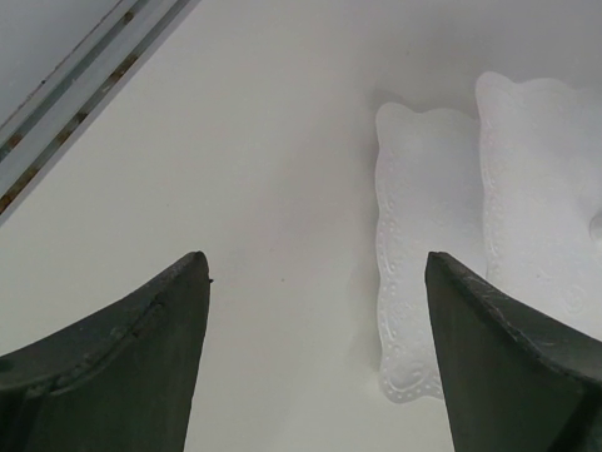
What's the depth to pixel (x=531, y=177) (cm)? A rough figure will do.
The camera is 34 cm from pixel (x=531, y=177).
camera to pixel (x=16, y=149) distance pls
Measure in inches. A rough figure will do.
Approximately 17 in.
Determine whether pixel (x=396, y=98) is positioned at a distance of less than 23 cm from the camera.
No.
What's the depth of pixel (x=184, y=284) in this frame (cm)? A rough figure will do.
12 cm from the camera.
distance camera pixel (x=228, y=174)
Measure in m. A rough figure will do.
That's 0.44 m.
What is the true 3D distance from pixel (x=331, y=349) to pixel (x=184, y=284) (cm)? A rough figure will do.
It comes to 32 cm.
